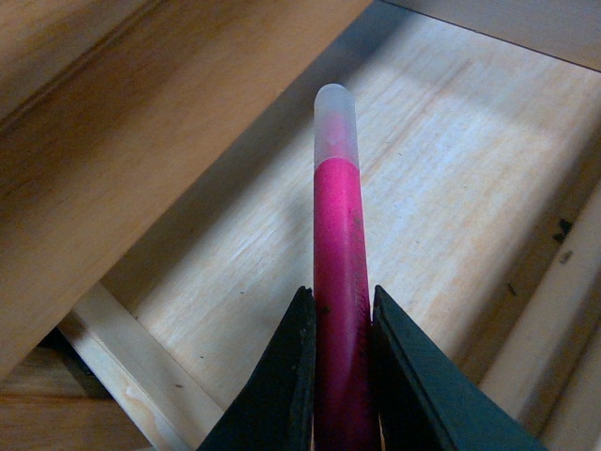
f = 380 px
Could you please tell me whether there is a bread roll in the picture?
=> No, there is no bread roll in view.
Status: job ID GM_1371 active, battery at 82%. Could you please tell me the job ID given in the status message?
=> GM_1371
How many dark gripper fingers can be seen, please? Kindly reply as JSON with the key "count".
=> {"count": 2}
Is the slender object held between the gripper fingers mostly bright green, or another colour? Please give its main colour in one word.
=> Pink
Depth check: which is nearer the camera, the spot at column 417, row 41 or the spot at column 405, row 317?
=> Closer: the spot at column 405, row 317
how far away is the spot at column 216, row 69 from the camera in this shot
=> Maybe 12.1 centimeters.
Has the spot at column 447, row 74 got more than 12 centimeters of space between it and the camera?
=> yes
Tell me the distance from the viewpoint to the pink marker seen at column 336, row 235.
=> 10.3 centimeters from the camera.
